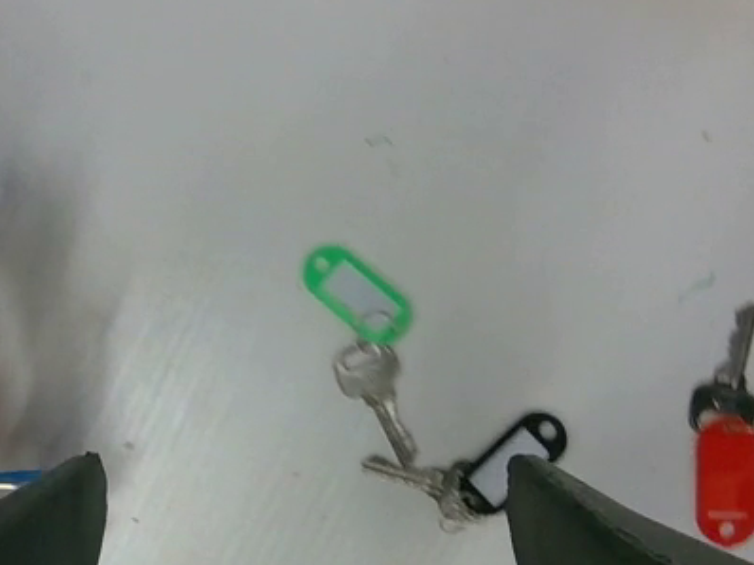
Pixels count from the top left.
### If this photo were rotated 180 degrees, which would then sit nearer the bottom edge, the green-tagged key at pixel (338, 277) or the bare silver key at pixel (728, 374)?
The green-tagged key

### Scanning the image column by column from right to left, which do you reach first, the red tag at pixel (728, 444) or the green-tagged key at pixel (338, 277)?
The red tag

### Would shoving the red tag at pixel (728, 444) leftward bring it closer to the middle of the picture?
Yes

### If x-coordinates increased from the right edge toward the left edge, would the green-tagged key at pixel (338, 277) have a higher x-coordinate than the bare silver key at pixel (728, 374)?
Yes

